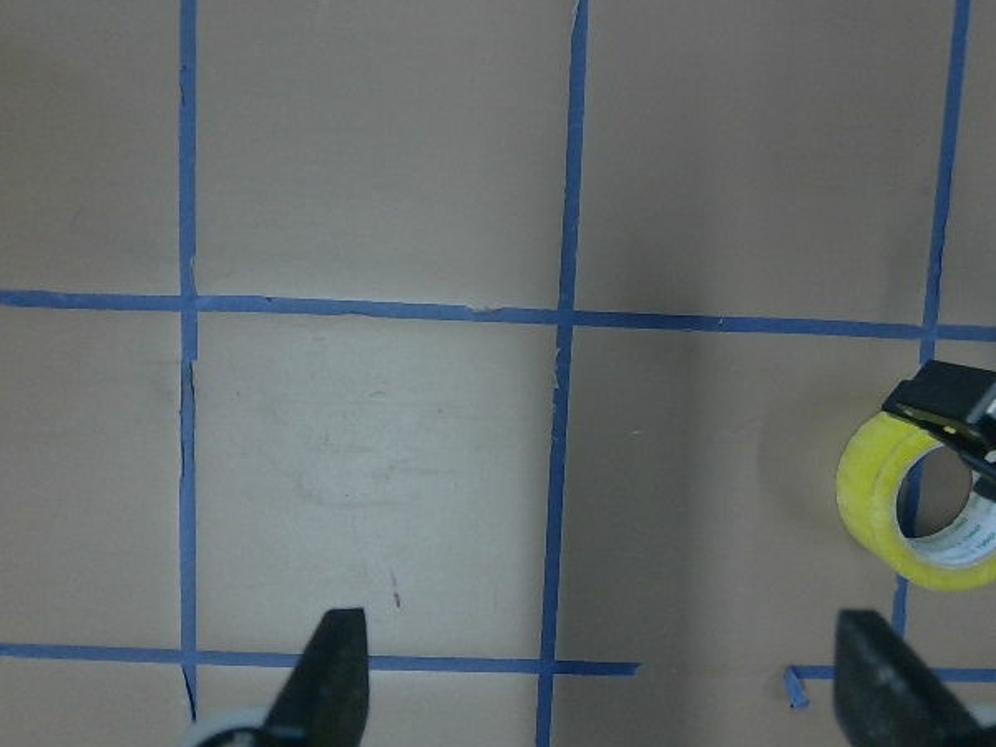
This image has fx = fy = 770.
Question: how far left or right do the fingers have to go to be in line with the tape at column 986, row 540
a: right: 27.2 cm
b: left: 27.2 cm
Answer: a

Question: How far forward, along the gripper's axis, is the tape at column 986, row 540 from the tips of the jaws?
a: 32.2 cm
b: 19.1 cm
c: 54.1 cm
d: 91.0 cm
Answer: a

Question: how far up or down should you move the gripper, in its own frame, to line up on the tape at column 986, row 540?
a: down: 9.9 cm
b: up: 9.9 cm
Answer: a

